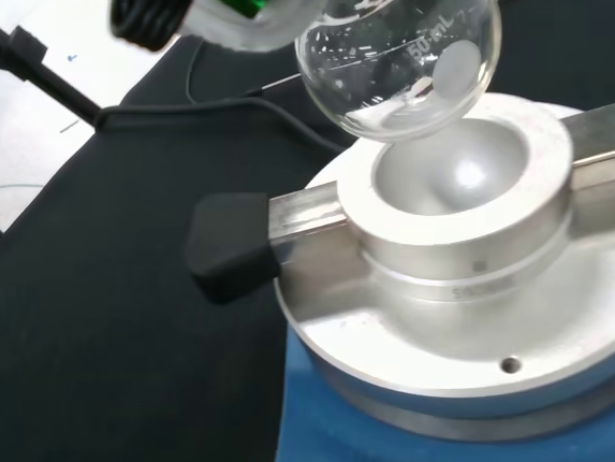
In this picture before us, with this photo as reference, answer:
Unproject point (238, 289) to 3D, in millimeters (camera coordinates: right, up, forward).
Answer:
(-24, -20, 228)

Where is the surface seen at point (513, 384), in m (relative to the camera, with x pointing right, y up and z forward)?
(0.058, -0.043, 0.185)

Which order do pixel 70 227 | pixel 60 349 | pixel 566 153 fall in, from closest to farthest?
pixel 566 153 → pixel 60 349 → pixel 70 227

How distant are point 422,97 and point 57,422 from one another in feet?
0.899

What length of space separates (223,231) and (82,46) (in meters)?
2.601

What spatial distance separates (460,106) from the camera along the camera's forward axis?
18.3 cm

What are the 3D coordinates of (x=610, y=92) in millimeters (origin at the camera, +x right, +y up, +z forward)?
(185, 85, 402)

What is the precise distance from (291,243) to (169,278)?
0.652 feet

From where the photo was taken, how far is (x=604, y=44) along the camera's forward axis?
0.437 m

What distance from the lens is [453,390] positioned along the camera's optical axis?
0.620 feet

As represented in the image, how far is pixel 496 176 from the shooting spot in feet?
0.729

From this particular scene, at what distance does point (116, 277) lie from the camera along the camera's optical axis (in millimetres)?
423

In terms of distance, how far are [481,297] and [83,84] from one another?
2.359m

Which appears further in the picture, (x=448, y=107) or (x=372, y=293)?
(x=372, y=293)

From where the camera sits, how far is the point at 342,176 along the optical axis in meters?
0.228

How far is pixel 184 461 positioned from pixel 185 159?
0.819 feet

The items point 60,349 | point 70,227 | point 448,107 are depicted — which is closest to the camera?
point 448,107

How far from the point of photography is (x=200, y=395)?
13.13 inches

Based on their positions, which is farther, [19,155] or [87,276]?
[19,155]

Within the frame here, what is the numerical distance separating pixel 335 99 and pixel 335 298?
2.86 inches

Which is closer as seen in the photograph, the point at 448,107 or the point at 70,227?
the point at 448,107

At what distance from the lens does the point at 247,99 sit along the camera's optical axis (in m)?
0.522

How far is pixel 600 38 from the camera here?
1.456 ft
